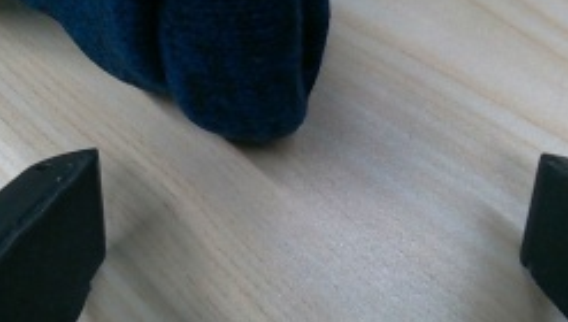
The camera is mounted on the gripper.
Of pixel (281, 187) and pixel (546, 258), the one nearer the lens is pixel (546, 258).
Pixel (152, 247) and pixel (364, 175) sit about 1.9in from each other.
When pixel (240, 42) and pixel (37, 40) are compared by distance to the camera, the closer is pixel (240, 42).
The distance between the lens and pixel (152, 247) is 4.0in.
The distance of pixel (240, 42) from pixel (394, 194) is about 1.9in.
